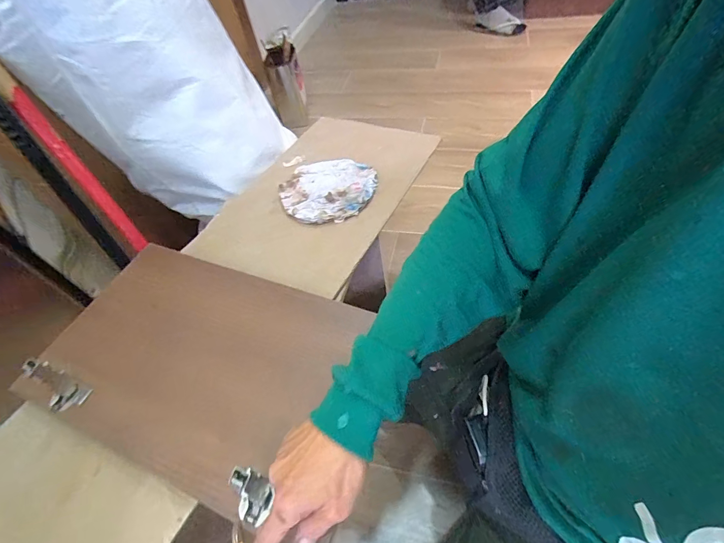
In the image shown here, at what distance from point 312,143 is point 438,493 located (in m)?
0.73

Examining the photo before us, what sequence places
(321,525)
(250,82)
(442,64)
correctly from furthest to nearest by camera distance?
(442,64), (250,82), (321,525)

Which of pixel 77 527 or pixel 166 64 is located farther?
pixel 166 64

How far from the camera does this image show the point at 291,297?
0.52 m

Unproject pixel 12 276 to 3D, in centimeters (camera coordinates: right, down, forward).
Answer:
(-76.5, 1.1, 79.6)

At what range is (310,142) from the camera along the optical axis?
0.79 meters

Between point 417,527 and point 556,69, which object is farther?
point 556,69

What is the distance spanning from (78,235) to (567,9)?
259.9 cm

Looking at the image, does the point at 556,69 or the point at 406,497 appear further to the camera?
the point at 556,69

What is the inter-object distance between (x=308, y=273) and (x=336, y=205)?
0.496ft

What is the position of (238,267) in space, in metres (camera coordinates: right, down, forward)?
(-0.190, -0.007, 0.560)

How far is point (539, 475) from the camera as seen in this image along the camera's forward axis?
348 millimetres

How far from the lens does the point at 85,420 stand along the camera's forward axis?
44.8 cm

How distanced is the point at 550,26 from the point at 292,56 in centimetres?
146.0

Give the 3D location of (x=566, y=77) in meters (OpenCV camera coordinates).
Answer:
(0.152, -0.144, 0.270)

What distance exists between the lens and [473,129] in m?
1.42

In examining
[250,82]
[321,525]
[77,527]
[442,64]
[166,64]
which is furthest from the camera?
[442,64]

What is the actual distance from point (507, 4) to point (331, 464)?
7.970 ft

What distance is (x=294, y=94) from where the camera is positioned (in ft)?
4.59

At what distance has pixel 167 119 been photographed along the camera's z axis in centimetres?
66.4

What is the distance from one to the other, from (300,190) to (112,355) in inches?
15.58

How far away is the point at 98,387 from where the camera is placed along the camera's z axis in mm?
468

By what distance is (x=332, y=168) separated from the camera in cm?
71.0
